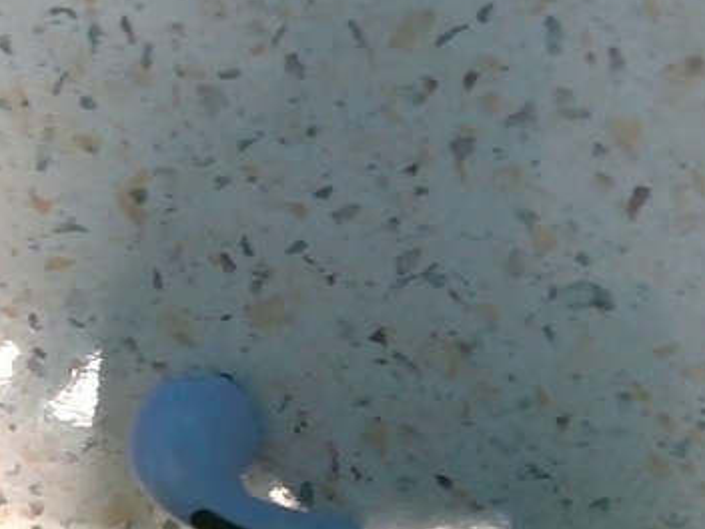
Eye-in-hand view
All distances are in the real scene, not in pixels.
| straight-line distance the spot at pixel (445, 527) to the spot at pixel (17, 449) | 0.057 metres. |
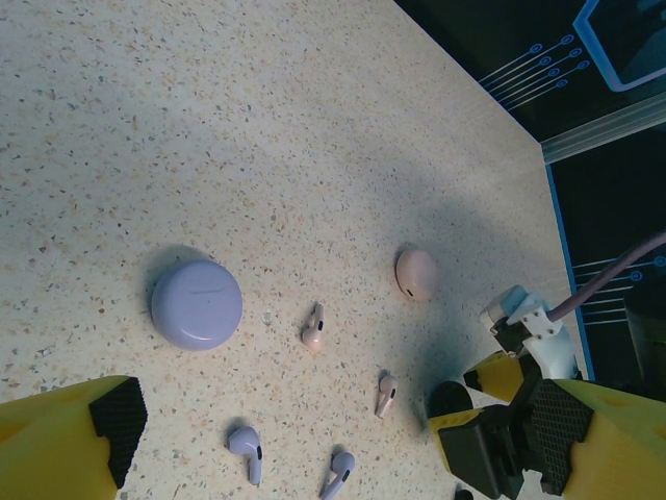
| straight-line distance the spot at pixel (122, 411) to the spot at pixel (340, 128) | 0.318 metres. |
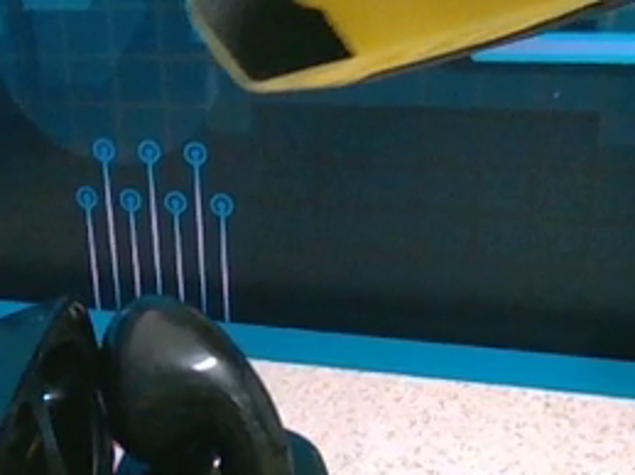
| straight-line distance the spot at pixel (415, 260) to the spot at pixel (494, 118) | 0.114 metres. |
